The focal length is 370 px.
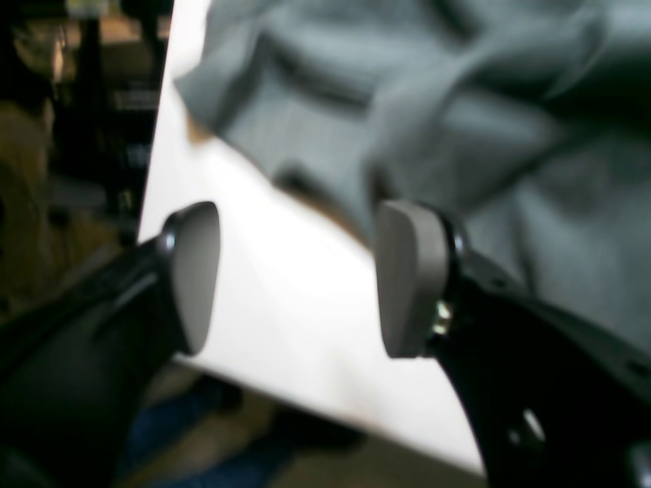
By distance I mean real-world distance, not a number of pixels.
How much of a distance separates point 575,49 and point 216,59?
0.230 meters

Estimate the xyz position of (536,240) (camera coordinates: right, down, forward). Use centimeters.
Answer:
(10.9, -0.2, 19.9)

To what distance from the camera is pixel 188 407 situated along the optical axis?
95.3 cm

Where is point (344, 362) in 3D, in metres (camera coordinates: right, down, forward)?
(0.011, 0.073, 0.229)

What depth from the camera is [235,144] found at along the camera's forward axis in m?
0.270

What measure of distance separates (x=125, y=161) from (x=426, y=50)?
2.909 feet

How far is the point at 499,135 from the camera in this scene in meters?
0.204

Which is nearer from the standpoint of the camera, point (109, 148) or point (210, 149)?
point (210, 149)

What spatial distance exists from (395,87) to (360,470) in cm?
99.6

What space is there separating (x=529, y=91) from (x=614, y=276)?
0.102m

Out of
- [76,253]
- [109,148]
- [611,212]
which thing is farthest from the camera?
[76,253]

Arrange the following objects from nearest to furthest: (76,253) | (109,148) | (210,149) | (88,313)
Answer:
(88,313) < (210,149) < (109,148) < (76,253)

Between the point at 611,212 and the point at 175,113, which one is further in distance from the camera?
the point at 175,113

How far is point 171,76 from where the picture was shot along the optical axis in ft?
0.941

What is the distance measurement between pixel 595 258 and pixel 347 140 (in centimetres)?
14.9

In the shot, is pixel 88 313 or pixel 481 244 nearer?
pixel 88 313

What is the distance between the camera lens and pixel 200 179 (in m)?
0.281

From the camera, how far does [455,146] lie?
20.8cm

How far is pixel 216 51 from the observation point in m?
0.281

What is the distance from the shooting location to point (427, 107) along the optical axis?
21.2 centimetres

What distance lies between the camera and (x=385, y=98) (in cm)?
22.7

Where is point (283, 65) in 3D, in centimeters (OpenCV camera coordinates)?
(-3.0, -12.5, 25.8)

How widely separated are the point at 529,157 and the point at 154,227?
10.49 inches
